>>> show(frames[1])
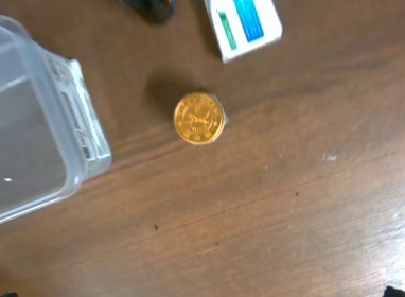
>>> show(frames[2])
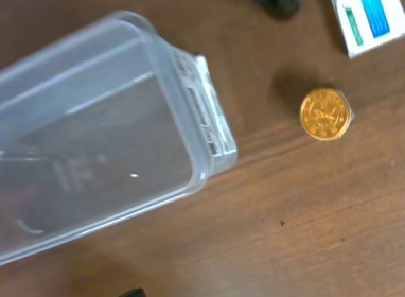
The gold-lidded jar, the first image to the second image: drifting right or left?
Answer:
Right
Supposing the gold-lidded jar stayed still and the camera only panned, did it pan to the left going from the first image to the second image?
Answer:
Yes
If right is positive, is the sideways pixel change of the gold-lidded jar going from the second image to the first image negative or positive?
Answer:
Negative
